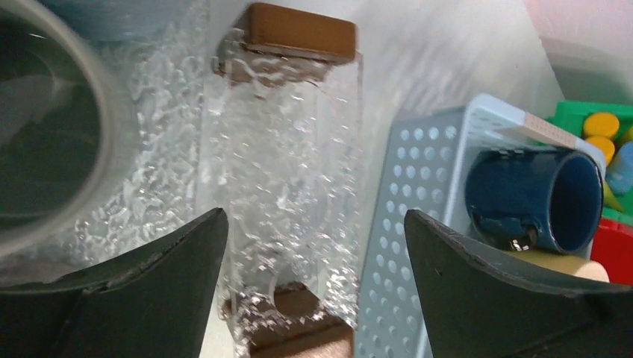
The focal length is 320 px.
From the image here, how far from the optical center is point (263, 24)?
14.3 cm

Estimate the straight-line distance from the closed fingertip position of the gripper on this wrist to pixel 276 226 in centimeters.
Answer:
2.9

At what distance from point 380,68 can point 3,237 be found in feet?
0.84

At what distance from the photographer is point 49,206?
0.561 ft

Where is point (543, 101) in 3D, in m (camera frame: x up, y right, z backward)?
(0.096, 0.275, -0.390)

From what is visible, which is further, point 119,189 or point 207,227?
point 119,189

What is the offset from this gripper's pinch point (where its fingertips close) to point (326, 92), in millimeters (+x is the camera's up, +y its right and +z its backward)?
(67, 6, -28)

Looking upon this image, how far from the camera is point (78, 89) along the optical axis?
173 mm

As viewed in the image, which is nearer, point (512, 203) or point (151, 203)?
point (151, 203)

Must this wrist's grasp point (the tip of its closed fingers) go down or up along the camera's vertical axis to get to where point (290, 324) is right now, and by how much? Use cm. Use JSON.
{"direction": "down", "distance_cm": 6.0}

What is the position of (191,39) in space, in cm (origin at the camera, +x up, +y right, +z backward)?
(8.8, -8.0, -20.1)

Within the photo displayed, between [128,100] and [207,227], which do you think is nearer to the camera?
[207,227]

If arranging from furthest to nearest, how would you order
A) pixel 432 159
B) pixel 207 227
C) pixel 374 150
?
1. pixel 374 150
2. pixel 432 159
3. pixel 207 227

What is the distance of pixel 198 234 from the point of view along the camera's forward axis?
0.12 m

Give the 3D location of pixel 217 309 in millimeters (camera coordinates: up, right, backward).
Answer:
(-90, -70, -220)

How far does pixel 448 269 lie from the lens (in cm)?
10.0

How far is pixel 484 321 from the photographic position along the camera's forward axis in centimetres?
7.9

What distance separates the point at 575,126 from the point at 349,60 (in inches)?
12.82

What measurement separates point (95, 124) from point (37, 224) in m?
0.09

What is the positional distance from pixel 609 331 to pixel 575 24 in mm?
447

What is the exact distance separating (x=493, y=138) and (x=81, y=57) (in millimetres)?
293

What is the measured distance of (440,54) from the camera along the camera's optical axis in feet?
0.99

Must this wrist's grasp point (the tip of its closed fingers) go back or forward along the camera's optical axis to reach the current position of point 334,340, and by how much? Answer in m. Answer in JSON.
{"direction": "forward", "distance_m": 0.031}

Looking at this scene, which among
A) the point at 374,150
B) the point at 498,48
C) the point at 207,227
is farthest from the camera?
the point at 498,48

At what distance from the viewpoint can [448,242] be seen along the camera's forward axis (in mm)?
103

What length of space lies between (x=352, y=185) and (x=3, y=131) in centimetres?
18.4

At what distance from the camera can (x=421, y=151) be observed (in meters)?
0.24
